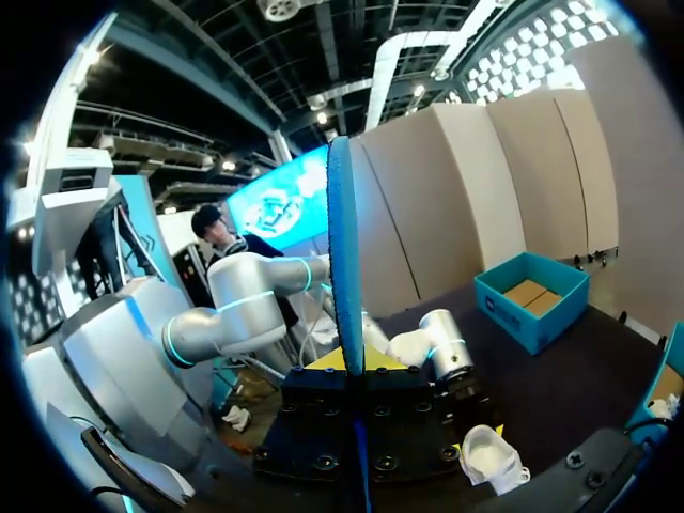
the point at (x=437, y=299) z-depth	1.02 m.
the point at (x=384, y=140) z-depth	1.71 m.
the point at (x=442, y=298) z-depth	1.01 m.
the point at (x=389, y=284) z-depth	2.21 m.
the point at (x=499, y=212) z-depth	1.72 m.
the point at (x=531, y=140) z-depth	1.41 m.
